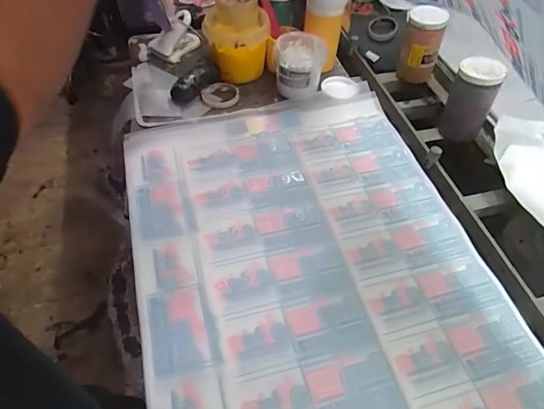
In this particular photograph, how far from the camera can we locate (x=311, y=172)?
2.888 ft

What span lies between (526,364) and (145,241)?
0.665 metres

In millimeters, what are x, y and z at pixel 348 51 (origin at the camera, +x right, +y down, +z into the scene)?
(229, -455, 1219)

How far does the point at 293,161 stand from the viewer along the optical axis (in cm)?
89.3

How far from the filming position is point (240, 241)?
758 millimetres

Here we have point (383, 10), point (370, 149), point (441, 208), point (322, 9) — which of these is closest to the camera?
point (441, 208)

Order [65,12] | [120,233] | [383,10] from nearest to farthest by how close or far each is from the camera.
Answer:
[65,12] < [383,10] < [120,233]

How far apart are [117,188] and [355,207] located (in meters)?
1.381

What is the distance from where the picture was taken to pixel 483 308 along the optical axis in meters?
0.695

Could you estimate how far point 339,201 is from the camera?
83.5 cm

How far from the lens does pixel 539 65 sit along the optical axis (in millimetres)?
459

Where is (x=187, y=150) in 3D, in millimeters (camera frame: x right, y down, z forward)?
(-186, -120, 905)

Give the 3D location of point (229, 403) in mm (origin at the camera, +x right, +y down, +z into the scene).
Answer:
(-60, 282, 587)

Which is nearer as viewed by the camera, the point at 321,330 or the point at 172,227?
the point at 321,330

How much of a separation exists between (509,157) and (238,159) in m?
0.584

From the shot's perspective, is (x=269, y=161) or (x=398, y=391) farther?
(x=269, y=161)

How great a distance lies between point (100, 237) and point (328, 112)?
1203mm

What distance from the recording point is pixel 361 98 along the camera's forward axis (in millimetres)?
1051

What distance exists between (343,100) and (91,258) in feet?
4.071

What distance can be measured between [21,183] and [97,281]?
2.112ft

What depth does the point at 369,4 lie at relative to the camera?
1411 millimetres

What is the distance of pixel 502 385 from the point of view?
2.046 feet
